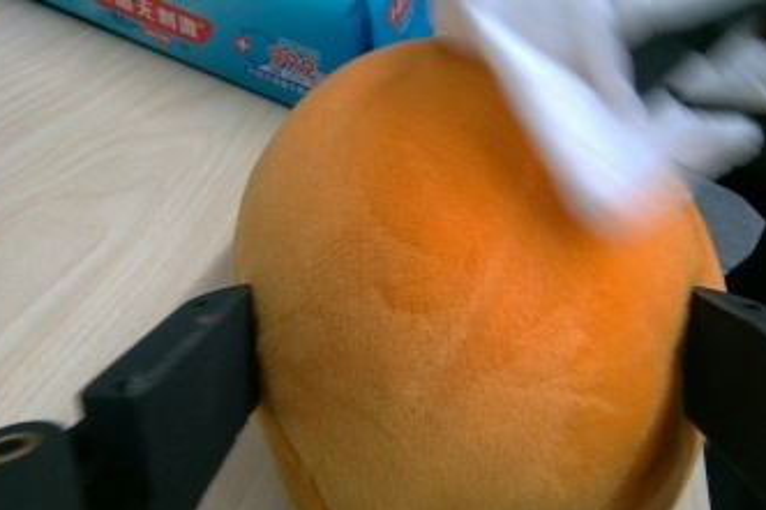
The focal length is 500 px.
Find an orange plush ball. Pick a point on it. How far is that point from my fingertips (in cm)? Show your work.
Where the fingertips would meet: at (462, 310), depth ≈ 11.4 cm
Orange plush ball: at (462, 312), depth ≈ 7.9 cm
Forward = object depth - fingertip depth = 7.9 - 11.4 = -3.5 cm
Right of the fingertips ≈ -0.3 cm
Down from the fingertips ≈ -0.2 cm
Straight-line distance = √(forward² + right² + down²) = √((-3.5)² + (-0.3)² + (-0.2)²) = 3.5 cm
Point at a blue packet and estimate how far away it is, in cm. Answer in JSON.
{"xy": [280, 35], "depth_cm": 21.1}
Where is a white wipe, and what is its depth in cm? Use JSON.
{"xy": [577, 105], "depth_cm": 8.0}
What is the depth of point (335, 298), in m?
0.082
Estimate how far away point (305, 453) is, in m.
0.085
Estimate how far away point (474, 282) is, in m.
0.085
